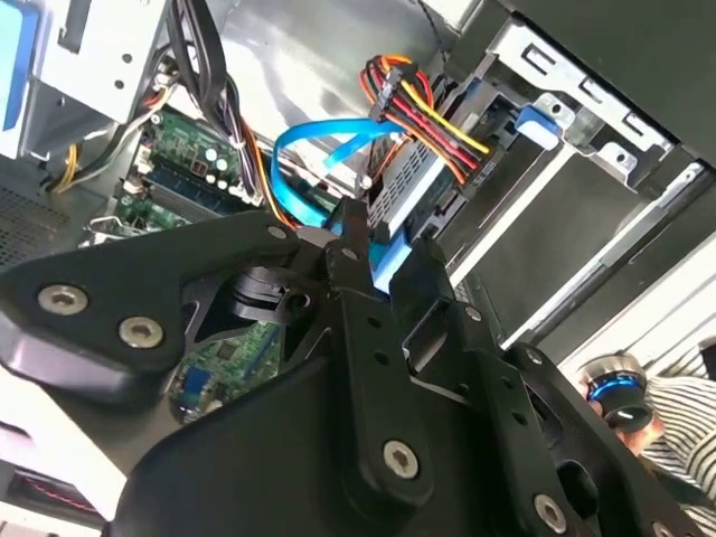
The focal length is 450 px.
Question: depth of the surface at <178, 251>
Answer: about 87 mm

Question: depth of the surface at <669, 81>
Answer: about 146 mm

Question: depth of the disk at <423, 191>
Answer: about 196 mm

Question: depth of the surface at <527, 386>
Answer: about 107 mm

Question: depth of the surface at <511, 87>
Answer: about 175 mm

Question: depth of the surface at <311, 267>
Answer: about 112 mm

